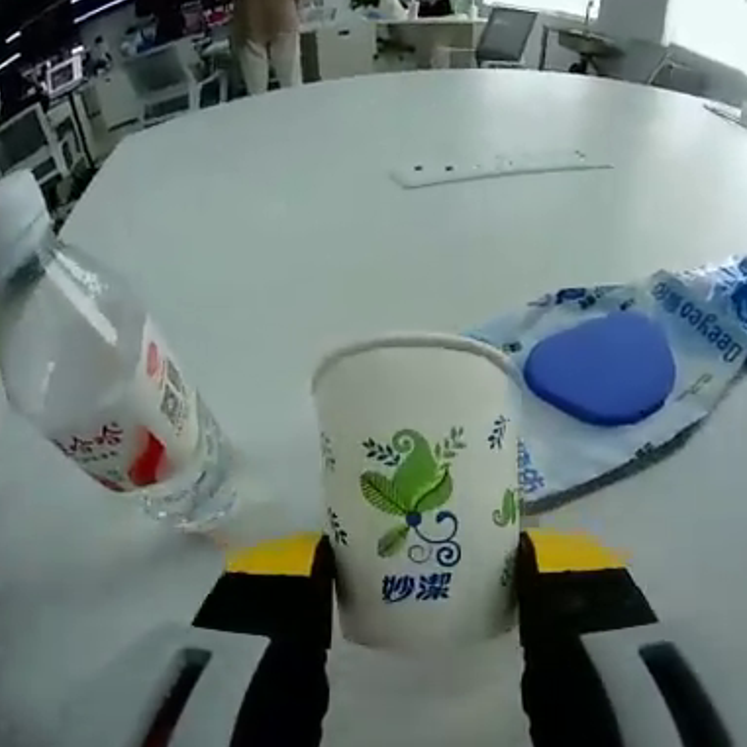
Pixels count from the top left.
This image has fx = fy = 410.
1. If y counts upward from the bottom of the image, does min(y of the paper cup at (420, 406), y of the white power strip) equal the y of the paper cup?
yes
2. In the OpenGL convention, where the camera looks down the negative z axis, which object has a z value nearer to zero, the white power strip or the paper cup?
the paper cup
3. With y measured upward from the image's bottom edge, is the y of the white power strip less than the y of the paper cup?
no
